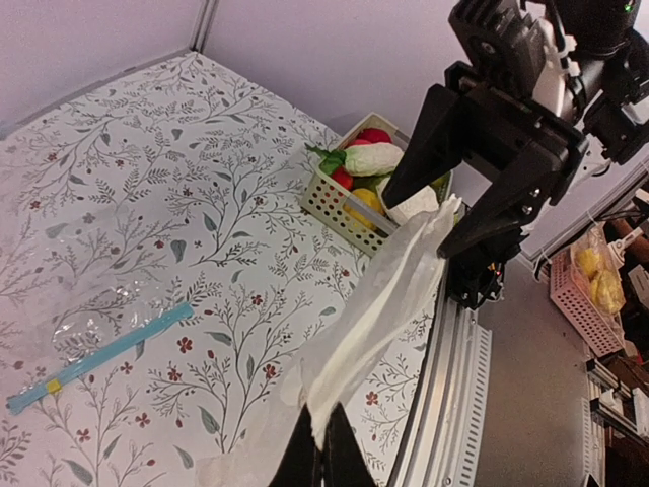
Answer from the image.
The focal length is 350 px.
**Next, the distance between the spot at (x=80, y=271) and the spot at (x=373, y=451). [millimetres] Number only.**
392

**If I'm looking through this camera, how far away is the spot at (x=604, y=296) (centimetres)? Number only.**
63.5

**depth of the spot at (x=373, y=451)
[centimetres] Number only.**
34.5

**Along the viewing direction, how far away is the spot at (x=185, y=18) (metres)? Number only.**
0.643

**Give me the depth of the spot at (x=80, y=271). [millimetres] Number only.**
323

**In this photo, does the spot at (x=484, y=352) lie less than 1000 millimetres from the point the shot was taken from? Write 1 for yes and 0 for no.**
1

